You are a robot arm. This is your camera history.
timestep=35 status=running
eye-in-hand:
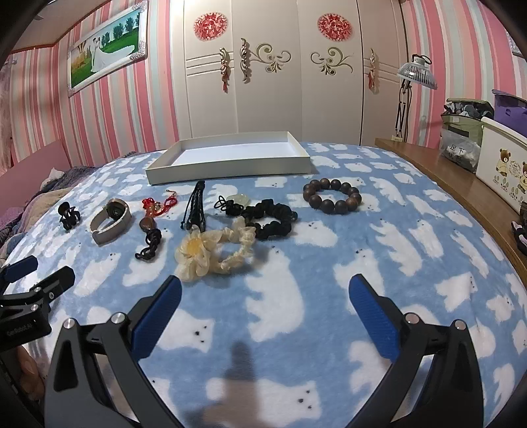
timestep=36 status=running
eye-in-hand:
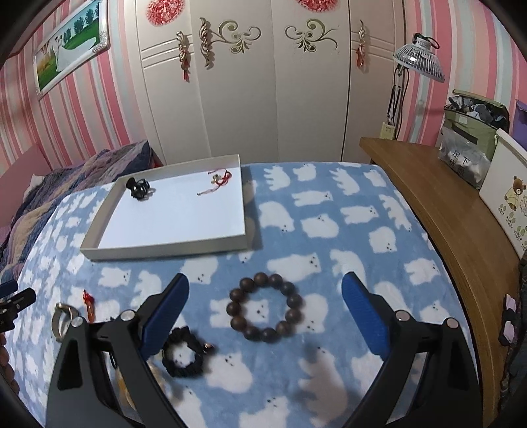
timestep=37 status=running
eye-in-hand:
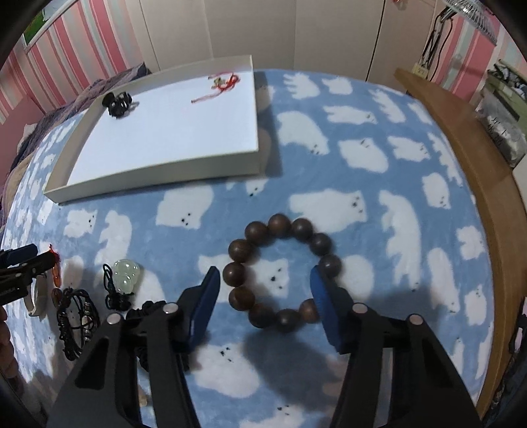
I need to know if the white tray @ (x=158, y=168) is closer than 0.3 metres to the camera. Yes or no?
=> Yes
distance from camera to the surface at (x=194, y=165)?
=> 0.176 metres
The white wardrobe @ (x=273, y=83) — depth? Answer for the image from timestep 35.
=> 1.018 metres
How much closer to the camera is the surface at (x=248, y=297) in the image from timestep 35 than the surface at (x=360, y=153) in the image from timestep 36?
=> 0.981 metres
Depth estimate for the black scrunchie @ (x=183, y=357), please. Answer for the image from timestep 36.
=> 0.189 metres
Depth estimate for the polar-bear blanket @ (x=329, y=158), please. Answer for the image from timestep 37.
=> 0.203 metres
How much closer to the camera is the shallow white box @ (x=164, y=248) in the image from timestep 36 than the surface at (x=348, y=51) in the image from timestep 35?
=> 0.575 metres
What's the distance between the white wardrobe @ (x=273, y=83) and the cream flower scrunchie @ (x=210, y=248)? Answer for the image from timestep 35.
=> 1.178 metres
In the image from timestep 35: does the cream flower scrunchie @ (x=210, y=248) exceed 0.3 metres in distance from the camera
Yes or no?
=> No
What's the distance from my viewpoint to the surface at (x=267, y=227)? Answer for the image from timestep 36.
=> 0.331 metres
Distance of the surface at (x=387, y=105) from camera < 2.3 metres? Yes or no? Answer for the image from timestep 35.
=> Yes
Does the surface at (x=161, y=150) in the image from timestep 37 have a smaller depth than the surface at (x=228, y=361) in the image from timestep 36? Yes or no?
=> No
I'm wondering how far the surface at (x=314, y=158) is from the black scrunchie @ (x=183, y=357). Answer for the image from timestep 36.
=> 1.202 metres
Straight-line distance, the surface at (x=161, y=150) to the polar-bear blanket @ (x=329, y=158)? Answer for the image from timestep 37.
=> 0.198 metres
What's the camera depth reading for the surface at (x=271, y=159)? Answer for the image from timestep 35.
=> 0.363 metres
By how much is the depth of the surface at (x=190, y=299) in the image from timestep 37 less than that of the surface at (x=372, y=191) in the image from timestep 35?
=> 0.232 metres
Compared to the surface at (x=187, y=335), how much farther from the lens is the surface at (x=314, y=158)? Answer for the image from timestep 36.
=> 0.988 metres
